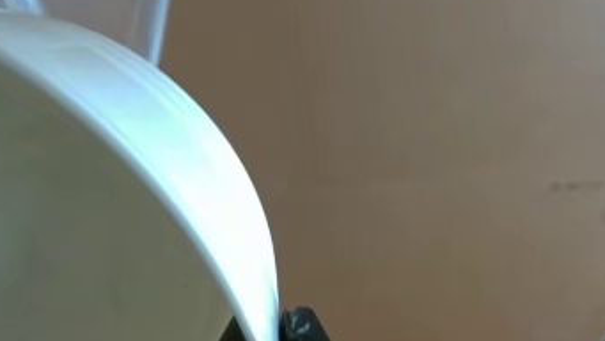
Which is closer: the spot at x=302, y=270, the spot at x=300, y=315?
the spot at x=300, y=315
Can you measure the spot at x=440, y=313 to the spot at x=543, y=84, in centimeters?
Best guess: 60.4 centimeters.
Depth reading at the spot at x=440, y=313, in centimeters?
The depth is 117.8 centimeters.
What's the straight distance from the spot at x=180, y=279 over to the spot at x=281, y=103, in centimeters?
Straight line: 60.5 centimeters.
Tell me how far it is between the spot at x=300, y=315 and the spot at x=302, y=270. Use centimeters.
96.4 centimeters
